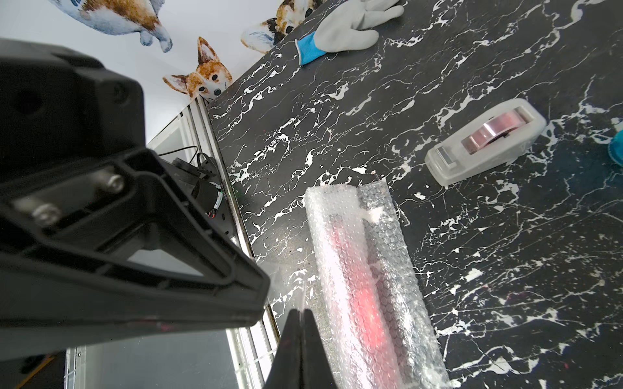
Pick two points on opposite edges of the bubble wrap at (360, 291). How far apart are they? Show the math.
True size ≈ 12.7 cm
Endpoints: (324, 299), (416, 279)
Size in the image = √((416 − 324)² + (299 − 279)²) = 94 px
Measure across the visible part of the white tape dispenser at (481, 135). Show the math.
True size ≈ 6.4 cm
Endpoints: (472, 120), (499, 164)
Size in the image = √((499 − 472)² + (164 − 120)²) = 52 px
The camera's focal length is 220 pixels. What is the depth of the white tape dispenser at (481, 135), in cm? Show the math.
Depth = focal length × true size ÷ size in the image = 220 × 6.4 ÷ 52 = 27.1 cm
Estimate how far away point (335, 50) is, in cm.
45.6
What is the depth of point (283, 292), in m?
0.37
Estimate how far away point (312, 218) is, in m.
0.33
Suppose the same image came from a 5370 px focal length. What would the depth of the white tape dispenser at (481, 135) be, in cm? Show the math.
Depth = focal length × true size ÷ size in the image = 5370 × 6.4 ÷ 52 = 660.9 cm
